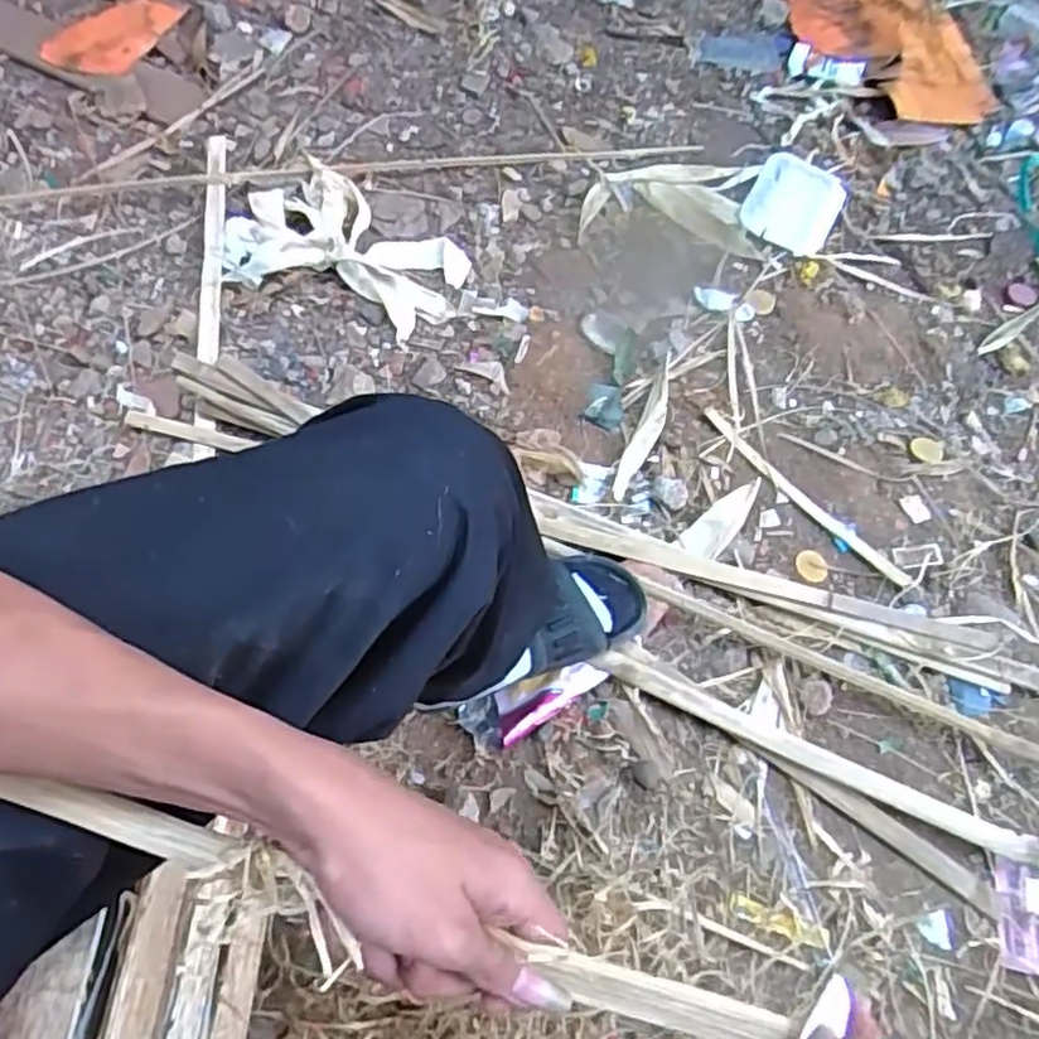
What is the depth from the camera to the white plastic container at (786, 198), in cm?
110.9
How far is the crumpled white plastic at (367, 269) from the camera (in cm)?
102.5
